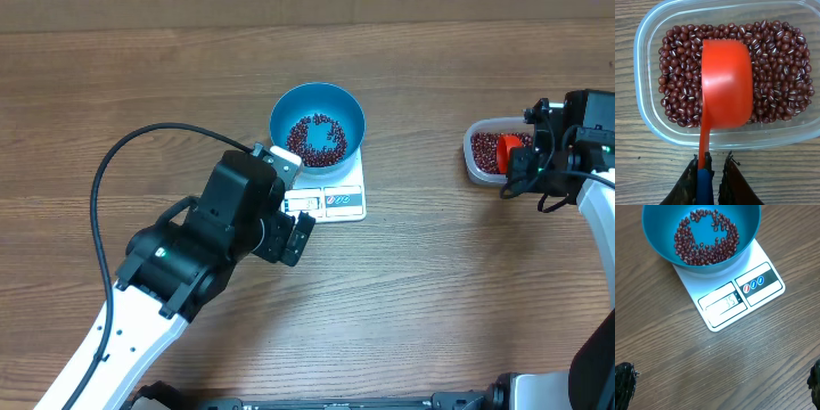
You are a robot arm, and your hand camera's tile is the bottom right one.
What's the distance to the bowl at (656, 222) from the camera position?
The distance from the camera to the bowl at (656, 222) is 289 mm.
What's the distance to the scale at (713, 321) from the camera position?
The distance from the camera to the scale at (713, 321) is 312 mm.
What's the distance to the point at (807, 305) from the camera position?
The distance from the camera to the point at (807, 305) is 323 mm.
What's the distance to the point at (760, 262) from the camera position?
The distance from the camera to the point at (760, 262) is 323 mm.
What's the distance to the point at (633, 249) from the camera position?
The distance from the camera to the point at (633, 249) is 369 mm.
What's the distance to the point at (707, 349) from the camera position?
The distance from the camera to the point at (707, 349) is 318 mm.
